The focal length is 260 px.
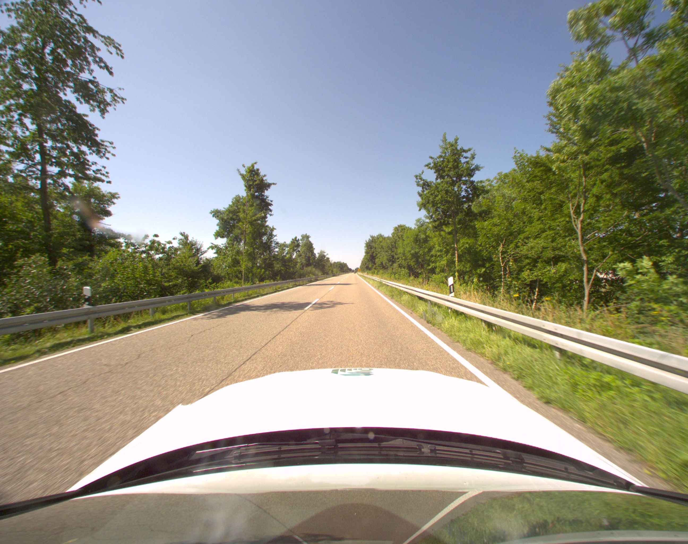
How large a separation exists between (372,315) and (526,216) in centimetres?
896

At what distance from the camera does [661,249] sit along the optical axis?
871 cm

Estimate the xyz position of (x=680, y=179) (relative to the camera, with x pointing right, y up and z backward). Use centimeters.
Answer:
(677, 184, -525)

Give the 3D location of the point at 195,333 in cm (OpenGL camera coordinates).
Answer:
(-396, -161, -665)

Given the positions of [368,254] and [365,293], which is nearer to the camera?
[365,293]

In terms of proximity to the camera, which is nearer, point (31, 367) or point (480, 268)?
point (31, 367)

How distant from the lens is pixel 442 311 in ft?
23.6

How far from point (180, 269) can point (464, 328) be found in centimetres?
2240

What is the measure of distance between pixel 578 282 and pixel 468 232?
33.3 ft

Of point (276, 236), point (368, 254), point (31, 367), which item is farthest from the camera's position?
point (368, 254)

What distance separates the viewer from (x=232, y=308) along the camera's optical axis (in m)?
11.2

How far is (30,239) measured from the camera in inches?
411

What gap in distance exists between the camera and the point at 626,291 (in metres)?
5.87

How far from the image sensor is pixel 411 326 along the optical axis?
6923 mm

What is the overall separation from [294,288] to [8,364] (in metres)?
20.9

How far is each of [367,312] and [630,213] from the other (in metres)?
9.41

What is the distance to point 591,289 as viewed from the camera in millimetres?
9158

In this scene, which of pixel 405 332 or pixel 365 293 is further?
pixel 365 293

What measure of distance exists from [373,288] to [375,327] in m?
16.5

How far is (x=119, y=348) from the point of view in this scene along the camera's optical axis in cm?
536

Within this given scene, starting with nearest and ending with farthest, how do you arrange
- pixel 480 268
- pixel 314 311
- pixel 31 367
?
1. pixel 31 367
2. pixel 314 311
3. pixel 480 268

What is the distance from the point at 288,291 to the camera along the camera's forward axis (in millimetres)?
20915

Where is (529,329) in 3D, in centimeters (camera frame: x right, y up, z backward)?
(282, -91, -401)
